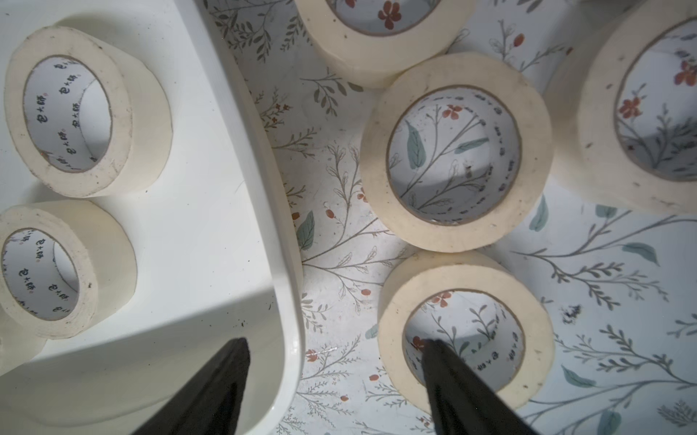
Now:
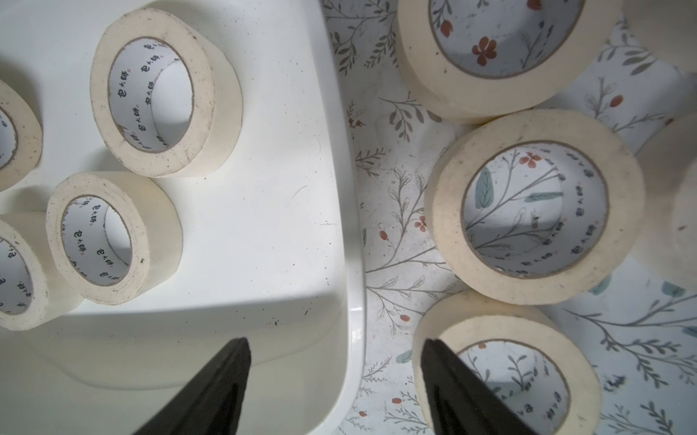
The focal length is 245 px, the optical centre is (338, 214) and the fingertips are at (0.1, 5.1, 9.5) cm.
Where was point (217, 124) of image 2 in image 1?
[140, 131]
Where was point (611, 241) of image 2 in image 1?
[529, 171]
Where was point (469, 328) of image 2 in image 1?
[417, 285]
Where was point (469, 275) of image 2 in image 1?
[408, 233]
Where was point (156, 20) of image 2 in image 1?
[59, 36]
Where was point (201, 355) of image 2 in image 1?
[171, 372]
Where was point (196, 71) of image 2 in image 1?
[108, 81]
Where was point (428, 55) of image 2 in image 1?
[326, 24]
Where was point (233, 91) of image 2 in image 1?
[155, 97]
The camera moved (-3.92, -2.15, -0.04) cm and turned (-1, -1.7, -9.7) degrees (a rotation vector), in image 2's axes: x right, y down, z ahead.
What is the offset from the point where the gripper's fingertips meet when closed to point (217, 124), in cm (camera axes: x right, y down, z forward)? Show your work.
Same point in image 1: (140, 131)
Lens distortion: small
With the camera's turn undone = (140, 131) rotated by (1, 1.7, 9.7) degrees = (167, 97)
Shift in x = 167 − 217 = -50 px
Pixels from centre = 167 − 338 = -171 px
Depth = (focal length × move right − pixels from centre × move ahead) / shift = (245 × (-3.92) − (-171) × (-0.04)) / (-50) = (-960.4 − 6.84) / (-50) = -967.24 / (-50) = 19.3 cm
Right of the camera ≈ -9.6 cm
Down from the camera ≈ -6.6 cm
Offset = (right, down, depth) − fingertips = (-9.6, -6.6, 19.3) − (0.1, 5.1, 9.5) = (-9.7, -11.7, 9.8) cm
If I closed now, would that point be between the fingertips? no
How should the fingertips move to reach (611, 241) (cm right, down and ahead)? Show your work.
Same point in image 1: (529, 171)
Lens distortion: small
With the camera's turn undone = (529, 171) rotated by (1, 1.7, 9.7) degrees = (546, 200)
Shift in x = 546 − 611 = -65 px
Pixels from centre = 546 − 338 = 208 px
Depth = (focal length × move right − pixels from centre × move ahead) / shift = (245 × (-3.92) − 208 × (-0.04)) / (-65) = (-960.4 − (-8.32)) / (-65) = -952.08 / (-65) = 14.6 cm
Right of the camera = (x − centre x) × depth / focal length = (611 − 338) × 14.6 / 245 = 16.3 cm
Down from the camera = (y − centre y) × depth / focal length = (241 − 214) × 14.6 / 245 = 1.6 cm
Offset = (right, down, depth) − fingertips = (16.3, 1.6, 14.6) − (0.1, 5.1, 9.5) = (16.2, -3.5, 5.1) cm
If I closed now, would that point be between the fingertips? no
